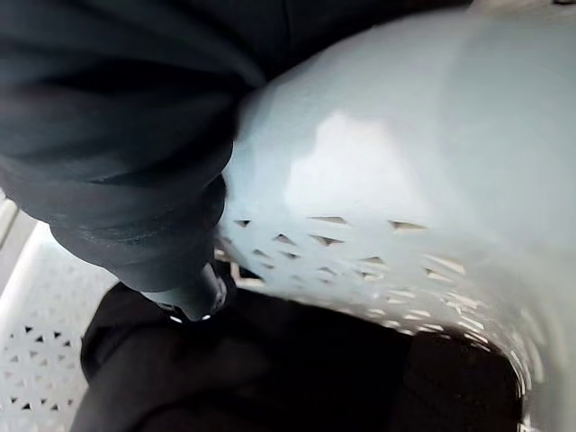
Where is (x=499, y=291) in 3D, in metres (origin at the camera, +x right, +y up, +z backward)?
(0.050, -0.015, -0.062)

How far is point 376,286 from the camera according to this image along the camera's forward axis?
0.277ft

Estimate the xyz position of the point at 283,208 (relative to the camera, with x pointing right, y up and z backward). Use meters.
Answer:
(0.000, 0.005, -0.068)

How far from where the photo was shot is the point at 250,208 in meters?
0.074

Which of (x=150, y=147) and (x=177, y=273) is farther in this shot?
(x=177, y=273)

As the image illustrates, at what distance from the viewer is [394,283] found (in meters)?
0.079

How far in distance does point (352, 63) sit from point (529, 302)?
62 millimetres

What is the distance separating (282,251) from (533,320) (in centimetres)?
6.2

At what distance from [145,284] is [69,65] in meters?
0.056

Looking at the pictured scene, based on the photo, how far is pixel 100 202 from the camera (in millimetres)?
54

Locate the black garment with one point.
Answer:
(271, 369)

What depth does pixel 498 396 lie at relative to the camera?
0.091 m

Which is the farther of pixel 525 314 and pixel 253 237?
pixel 253 237

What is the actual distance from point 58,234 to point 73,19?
0.049m

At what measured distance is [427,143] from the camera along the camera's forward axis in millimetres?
47

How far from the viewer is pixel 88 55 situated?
0.037 metres

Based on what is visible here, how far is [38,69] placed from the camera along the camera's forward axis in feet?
0.113

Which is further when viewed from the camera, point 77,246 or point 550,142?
point 77,246
